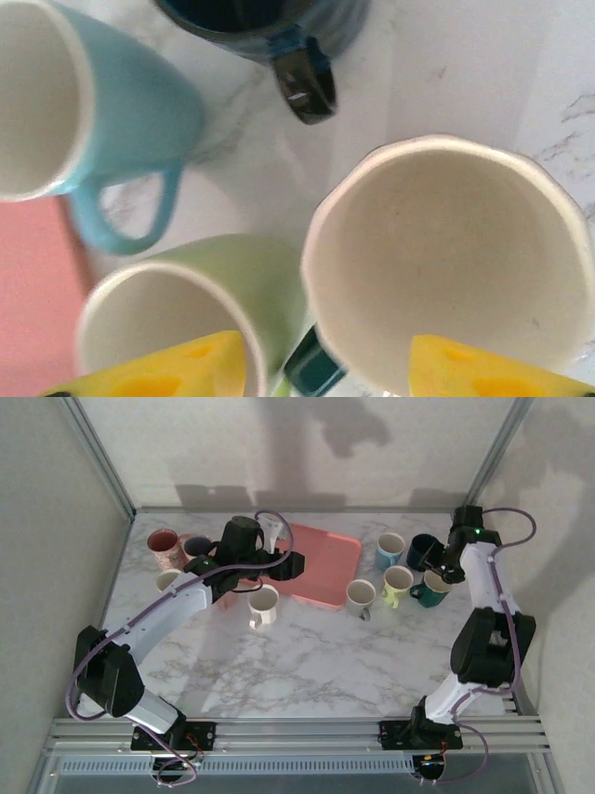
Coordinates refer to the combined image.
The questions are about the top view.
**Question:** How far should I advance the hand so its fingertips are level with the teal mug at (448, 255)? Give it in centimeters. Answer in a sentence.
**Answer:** The forward distance from the fingertips along the gripper's axis to the teal mug at (448, 255) is 11.8 cm.

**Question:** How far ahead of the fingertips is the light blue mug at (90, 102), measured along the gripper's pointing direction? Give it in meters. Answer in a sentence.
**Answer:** The light blue mug at (90, 102) lies ahead of the gripper tips, along the gripper axis, by 0.078 m.

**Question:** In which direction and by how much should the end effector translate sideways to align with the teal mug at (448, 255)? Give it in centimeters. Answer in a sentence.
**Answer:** To be in line with the teal mug at (448, 255), the fingertips should slide 6.6 cm right.

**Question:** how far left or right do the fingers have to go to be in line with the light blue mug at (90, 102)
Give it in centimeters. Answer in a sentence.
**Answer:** Seen from the wrist camera, the light blue mug at (90, 102) is offset from the fingertips by 8.8 cm left.

